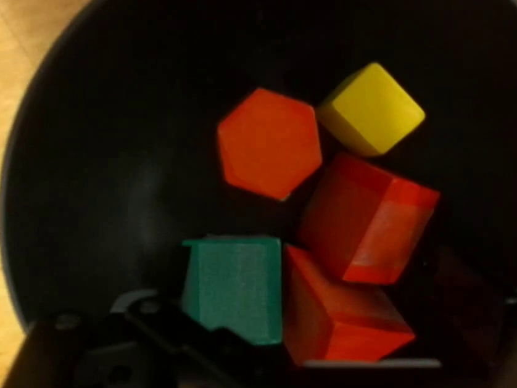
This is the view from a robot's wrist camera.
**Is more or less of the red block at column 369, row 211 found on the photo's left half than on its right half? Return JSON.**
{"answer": "less"}

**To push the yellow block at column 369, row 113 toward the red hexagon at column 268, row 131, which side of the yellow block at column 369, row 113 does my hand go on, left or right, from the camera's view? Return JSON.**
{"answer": "right"}

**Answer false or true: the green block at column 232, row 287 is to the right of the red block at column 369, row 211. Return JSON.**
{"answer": "false"}

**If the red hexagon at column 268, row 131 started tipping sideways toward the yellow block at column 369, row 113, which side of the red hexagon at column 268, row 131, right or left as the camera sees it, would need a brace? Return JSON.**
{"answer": "right"}

